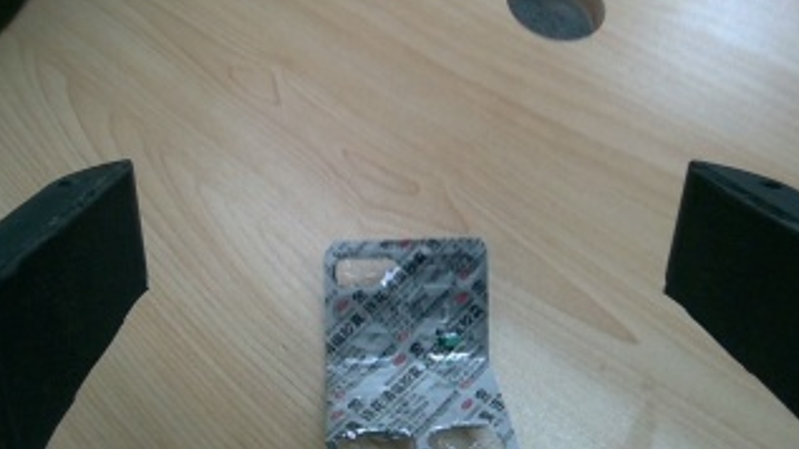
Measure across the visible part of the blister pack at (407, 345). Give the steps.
Actual size ≈ 5.7 cm
Opposite edges: (327, 347), (488, 344)
Apparent size = sqrt((488 - 327)^2 + (347 - 344)^2) = 161 px
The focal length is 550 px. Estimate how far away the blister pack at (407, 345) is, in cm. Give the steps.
Depth = focal length * actual size / apparent size = 550 * 5.7 / 161 = 19.5 cm
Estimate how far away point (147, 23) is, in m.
0.269
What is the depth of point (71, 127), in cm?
24.0
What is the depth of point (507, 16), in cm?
27.5
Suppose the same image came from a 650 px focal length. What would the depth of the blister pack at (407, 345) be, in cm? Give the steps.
Depth = focal length * actual size / apparent size = 650 * 5.7 / 161 = 23.0 cm
